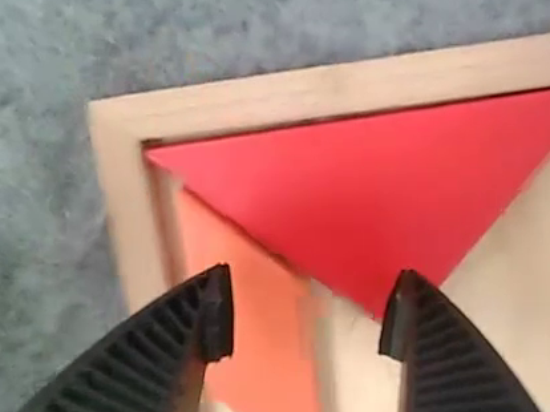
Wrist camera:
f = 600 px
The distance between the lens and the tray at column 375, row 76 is 0.13 meters.
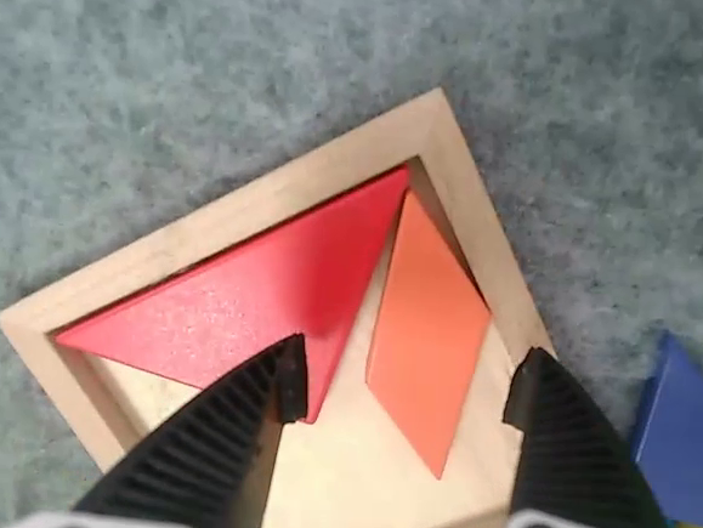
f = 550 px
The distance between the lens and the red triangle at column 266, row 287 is 0.13 meters.
